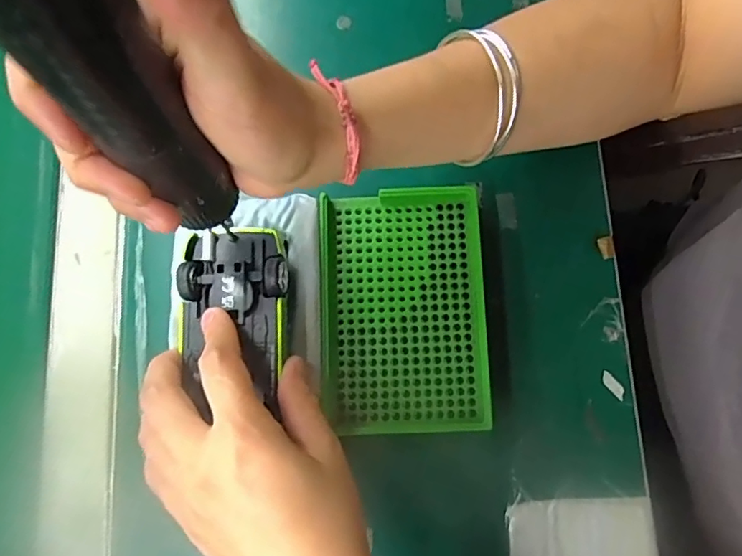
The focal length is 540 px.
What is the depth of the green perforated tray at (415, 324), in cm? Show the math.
Endpoints: (409, 187), (408, 434)
Real size ~ 14.2 cm
Size in the image = sqrt((409 - 408)**2 + (434 - 187)**2) = 247 px
Distance from the camera = focal length * real size / size in the image = 540 * 14.2 / 247 = 31.0 cm
